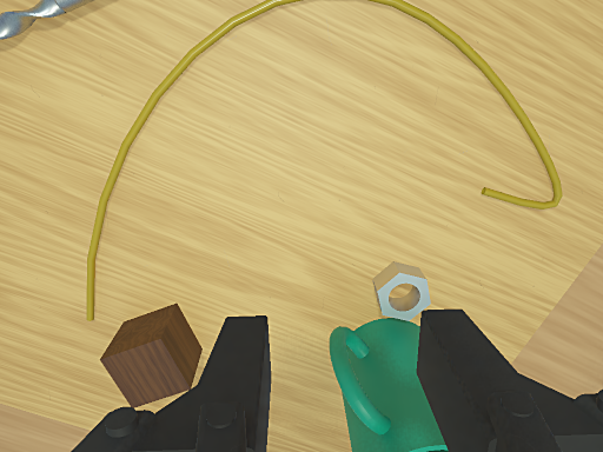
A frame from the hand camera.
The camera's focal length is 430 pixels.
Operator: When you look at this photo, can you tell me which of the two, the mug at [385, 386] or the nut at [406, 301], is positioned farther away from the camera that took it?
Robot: the nut
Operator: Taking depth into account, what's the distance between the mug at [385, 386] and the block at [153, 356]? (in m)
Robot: around 0.138 m
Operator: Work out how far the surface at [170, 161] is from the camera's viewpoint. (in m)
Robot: around 0.256 m
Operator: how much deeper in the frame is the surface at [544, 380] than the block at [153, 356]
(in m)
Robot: around 0.069 m
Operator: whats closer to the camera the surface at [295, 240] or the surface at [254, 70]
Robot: the surface at [254, 70]
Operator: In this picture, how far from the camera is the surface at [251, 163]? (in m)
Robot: around 0.258 m
